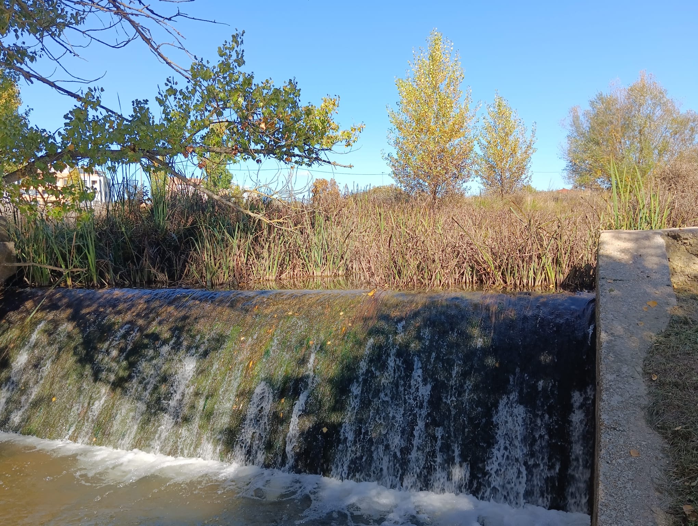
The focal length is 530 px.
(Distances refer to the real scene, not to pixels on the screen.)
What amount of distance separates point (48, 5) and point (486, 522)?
5.96m

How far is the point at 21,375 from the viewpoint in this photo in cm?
543

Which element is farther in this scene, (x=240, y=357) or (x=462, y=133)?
(x=462, y=133)

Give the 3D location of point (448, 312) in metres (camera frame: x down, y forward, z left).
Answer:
(0.42, 4.40, -0.83)

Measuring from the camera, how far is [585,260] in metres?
5.66

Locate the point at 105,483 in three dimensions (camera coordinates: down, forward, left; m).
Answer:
(1.61, 3.84, 1.78)

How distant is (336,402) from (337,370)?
0.27 meters

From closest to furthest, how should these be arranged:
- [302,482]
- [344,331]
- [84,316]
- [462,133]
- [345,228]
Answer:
1. [302,482]
2. [344,331]
3. [84,316]
4. [345,228]
5. [462,133]

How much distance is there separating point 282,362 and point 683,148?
2887 centimetres

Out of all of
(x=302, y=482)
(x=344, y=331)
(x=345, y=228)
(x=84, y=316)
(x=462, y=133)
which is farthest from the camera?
(x=462, y=133)

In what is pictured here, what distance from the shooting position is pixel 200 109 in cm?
465

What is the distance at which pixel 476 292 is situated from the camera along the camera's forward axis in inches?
203

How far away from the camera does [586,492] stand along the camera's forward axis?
325cm

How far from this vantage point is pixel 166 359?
192 inches

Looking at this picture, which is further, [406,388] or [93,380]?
[93,380]

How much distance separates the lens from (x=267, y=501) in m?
3.51

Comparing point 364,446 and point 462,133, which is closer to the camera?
point 364,446

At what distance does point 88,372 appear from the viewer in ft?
16.8

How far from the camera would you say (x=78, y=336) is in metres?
5.49

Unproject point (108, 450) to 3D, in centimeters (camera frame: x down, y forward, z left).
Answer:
(161, 452, 207)

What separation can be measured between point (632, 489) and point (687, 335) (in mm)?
1126

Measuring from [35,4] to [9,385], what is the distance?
3.82 m

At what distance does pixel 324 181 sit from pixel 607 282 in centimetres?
695
